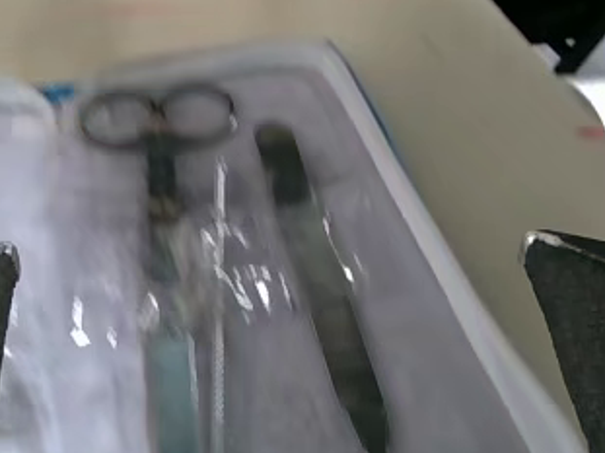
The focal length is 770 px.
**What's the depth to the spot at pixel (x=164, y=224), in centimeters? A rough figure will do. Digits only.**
18

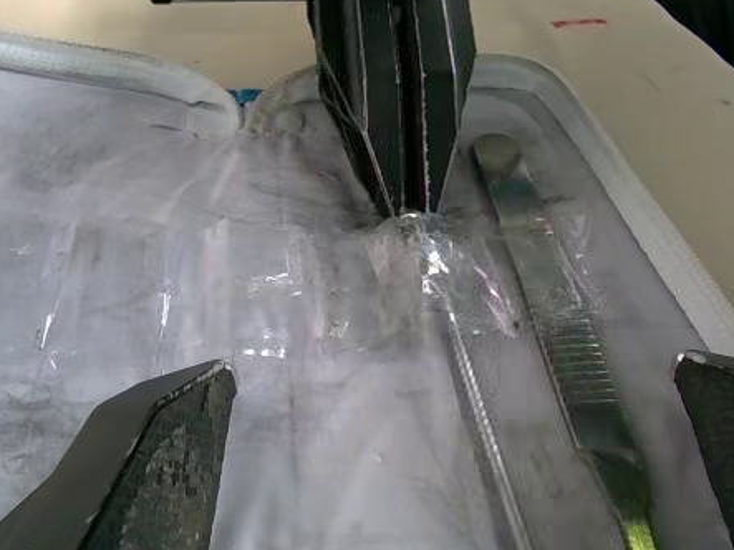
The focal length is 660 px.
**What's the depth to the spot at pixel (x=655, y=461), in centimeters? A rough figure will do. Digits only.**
10

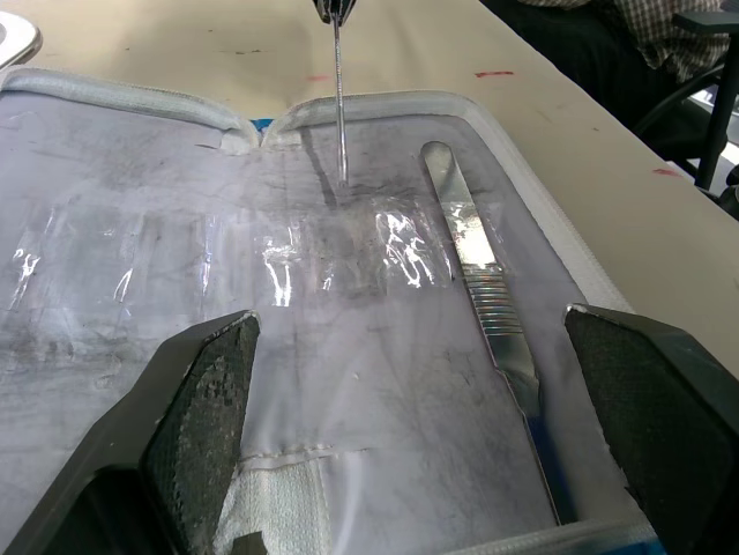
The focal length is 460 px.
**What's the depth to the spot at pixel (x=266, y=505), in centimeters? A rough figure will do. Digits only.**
8

